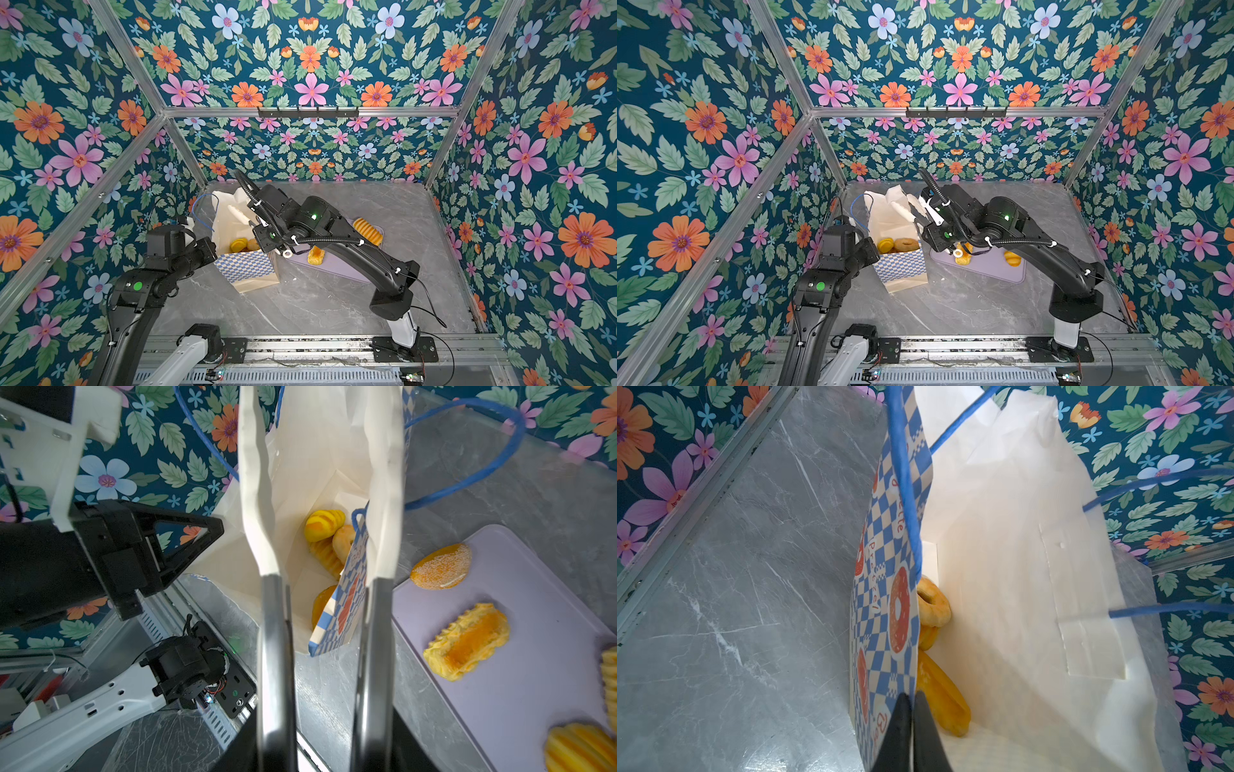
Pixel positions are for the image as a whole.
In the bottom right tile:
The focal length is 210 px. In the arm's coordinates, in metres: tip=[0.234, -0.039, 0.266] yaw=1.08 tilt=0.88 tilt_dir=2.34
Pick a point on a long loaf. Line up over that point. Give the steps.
Long loaf: pixel (942, 698)
Going straight down, the gripper lands at: (853, 679)
Error right in the picture ≈ 0.091 m
Error up in the picture ≈ -0.018 m
Picture right, in the arm's axes = (cos(yaw), sin(yaw)) = (cos(1.08), sin(1.08)) = (0.471, 0.882)
Picture up, in the arm's axes = (-sin(yaw), cos(yaw)) = (-0.882, 0.471)
Move = error right * picture right + error up * picture up = 0.091 * (0.471, 0.882) + (-0.018) * (-0.882, 0.471) = (0.059, 0.072) m
Target = tip + move = (0.234, -0.039) + (0.059, 0.072) = (0.293, 0.033) m
Length of the move = sqrt(0.059^2 + 0.072^2) = 0.093 m
Already lined up (within 0.02 m)? 0.093 >= 0.02, so no
